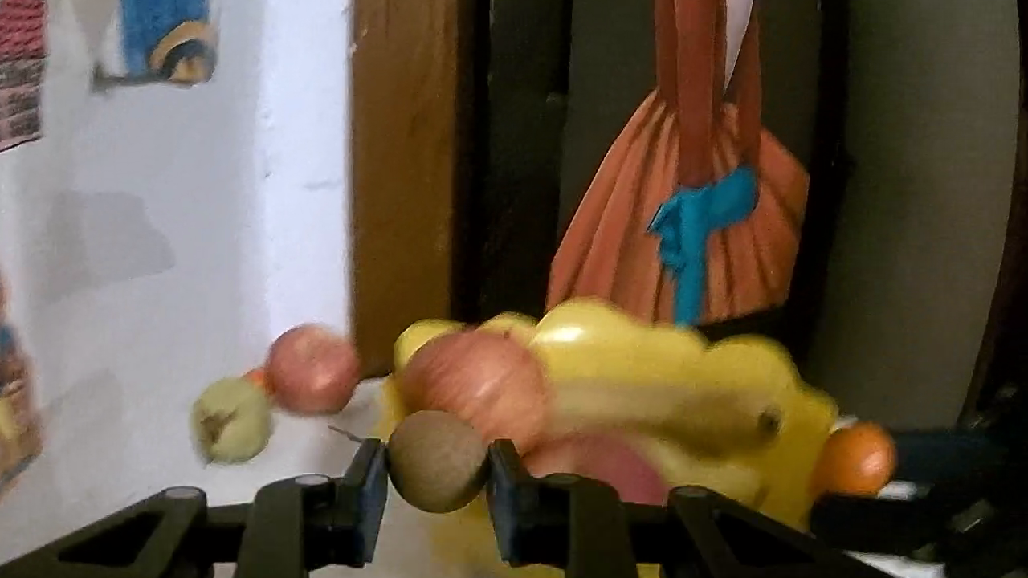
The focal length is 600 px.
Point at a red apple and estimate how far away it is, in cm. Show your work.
Location: (312, 368)
Edges: (268, 354), (355, 389)
Size in the image = √((355 - 268)² + (389 - 354)²) = 94 px
True size ≈ 6.7 cm
Distance from the camera = focal length × true size / size in the image = 600 × 6.7 / 94 = 42.8 cm
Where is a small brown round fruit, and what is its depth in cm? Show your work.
Location: (436, 461)
Edges: (438, 410), (438, 514)
Size in the image = 514 - 410 = 104 px
True size ≈ 2.7 cm
Distance from the camera = focal length × true size / size in the image = 600 × 2.7 / 104 = 15.6 cm
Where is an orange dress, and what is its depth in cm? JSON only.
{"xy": [625, 215], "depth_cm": 75.3}
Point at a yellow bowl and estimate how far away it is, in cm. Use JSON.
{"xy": [801, 396], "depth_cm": 25.3}
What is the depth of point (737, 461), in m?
0.23
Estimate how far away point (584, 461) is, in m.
0.20
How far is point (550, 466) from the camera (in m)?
0.21
